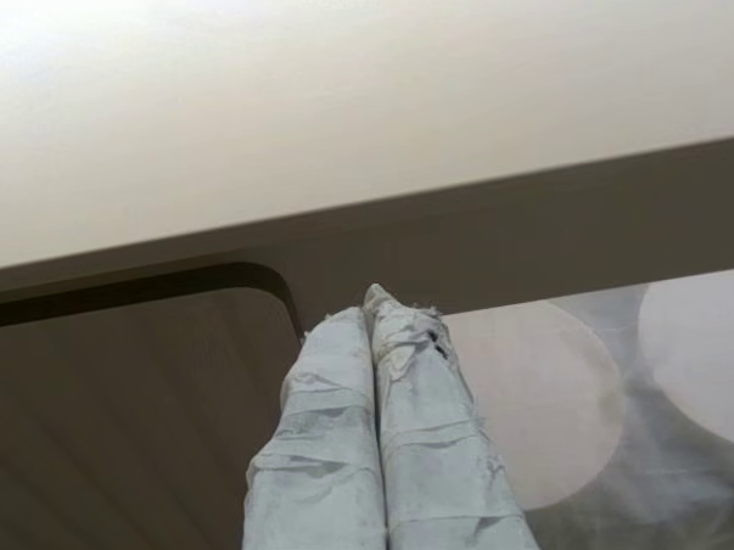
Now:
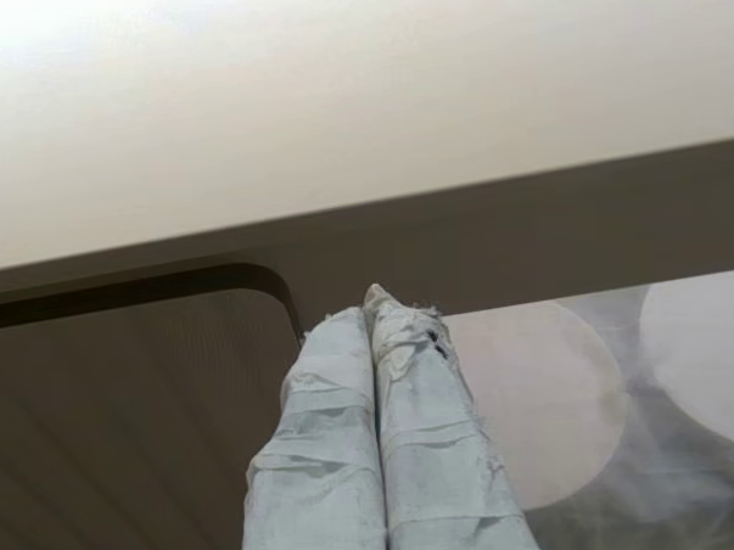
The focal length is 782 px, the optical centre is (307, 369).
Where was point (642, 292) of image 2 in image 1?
[639, 294]
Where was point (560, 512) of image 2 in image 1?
[560, 513]
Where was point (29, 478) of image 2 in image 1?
[31, 478]
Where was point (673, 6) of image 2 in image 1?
[669, 8]
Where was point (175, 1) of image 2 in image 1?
[177, 4]
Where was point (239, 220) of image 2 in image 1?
[239, 220]
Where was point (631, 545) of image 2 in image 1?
[630, 546]
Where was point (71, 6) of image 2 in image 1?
[73, 9]
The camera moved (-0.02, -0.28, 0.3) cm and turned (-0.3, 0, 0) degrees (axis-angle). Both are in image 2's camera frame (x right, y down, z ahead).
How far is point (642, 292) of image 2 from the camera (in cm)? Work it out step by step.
Same point in image 1: (639, 294)
Lens distortion: small
Without the rotation = (639, 294) rotated by (0.3, 0, 0) degrees = (639, 290)
Disparity in x = 639 - 642 = -3 px, too small to triangulate
Estimated depth ≈ 75.8 cm
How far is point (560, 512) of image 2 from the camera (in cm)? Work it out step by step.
Same point in image 1: (560, 513)
Lens distortion: small
Without the rotation = (560, 513) rotated by (0.3, 0, 0) degrees = (560, 509)
Disparity in y = 509 - 512 = -3 px, too small to triangulate
Estimated depth ≈ 66.6 cm
